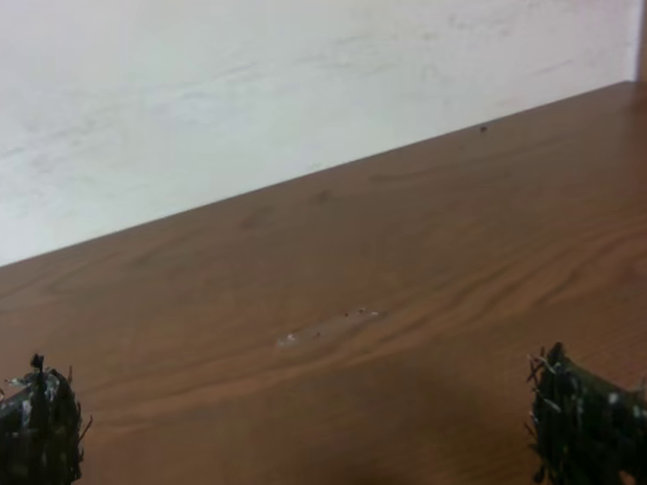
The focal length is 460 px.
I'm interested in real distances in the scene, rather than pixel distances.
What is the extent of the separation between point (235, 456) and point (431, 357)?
0.142m

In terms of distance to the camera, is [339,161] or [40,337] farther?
[339,161]

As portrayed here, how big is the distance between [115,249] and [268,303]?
265 mm

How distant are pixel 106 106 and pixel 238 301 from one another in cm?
30.0

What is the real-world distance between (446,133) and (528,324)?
1.207 ft

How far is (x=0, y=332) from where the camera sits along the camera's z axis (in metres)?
0.454

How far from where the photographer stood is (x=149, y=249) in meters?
0.534

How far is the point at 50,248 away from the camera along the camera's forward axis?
0.590 meters

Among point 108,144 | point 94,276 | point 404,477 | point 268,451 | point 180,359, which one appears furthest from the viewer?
point 108,144

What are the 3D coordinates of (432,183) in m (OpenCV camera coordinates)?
(0.120, -0.066, 0.516)

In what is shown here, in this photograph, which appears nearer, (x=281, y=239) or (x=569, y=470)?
(x=569, y=470)

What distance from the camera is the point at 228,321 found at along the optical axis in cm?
39.0

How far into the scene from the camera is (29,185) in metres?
0.547

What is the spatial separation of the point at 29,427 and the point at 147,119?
1.722 feet

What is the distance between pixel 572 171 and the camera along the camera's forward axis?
470 millimetres

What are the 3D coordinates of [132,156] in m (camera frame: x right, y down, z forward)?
(-0.238, -0.108, 0.557)

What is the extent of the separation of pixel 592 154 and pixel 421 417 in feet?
1.189

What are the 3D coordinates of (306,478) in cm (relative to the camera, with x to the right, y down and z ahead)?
(-1.0, 13.4, 25.9)

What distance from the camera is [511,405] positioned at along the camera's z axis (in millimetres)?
271

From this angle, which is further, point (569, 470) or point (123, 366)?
point (123, 366)

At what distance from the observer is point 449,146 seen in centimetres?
58.5

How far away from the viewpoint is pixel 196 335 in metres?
0.385

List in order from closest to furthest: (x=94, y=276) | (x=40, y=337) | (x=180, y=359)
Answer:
(x=180, y=359), (x=40, y=337), (x=94, y=276)
